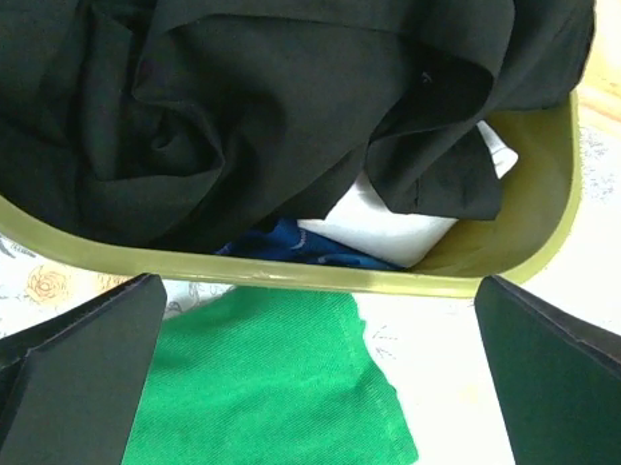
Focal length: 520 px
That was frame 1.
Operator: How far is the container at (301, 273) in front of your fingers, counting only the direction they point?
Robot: I'd say 24mm.
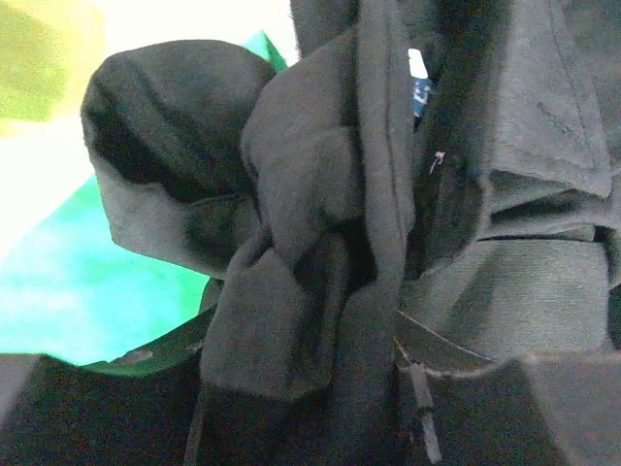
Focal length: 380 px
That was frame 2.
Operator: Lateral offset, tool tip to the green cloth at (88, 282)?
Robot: 124mm to the left.
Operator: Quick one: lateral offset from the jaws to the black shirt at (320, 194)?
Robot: 5mm to the right, more or less.
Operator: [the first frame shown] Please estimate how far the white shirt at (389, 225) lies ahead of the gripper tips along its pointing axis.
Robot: 79mm or so.
